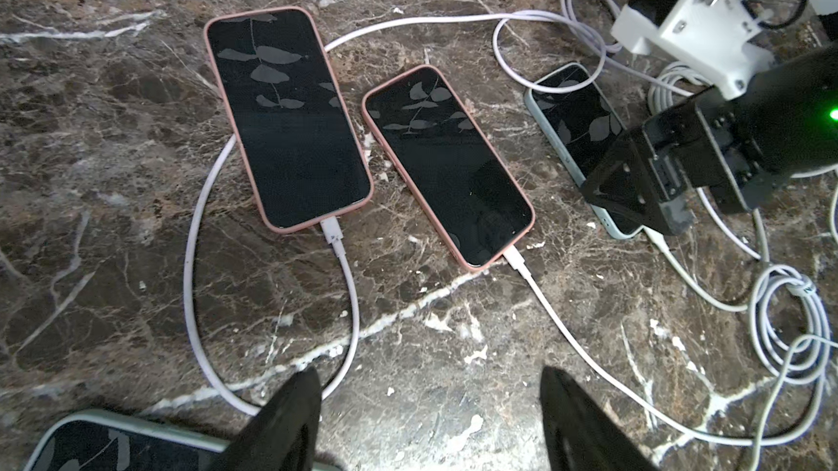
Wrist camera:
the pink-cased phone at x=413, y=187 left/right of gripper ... left
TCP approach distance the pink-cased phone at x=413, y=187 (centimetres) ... 15.5
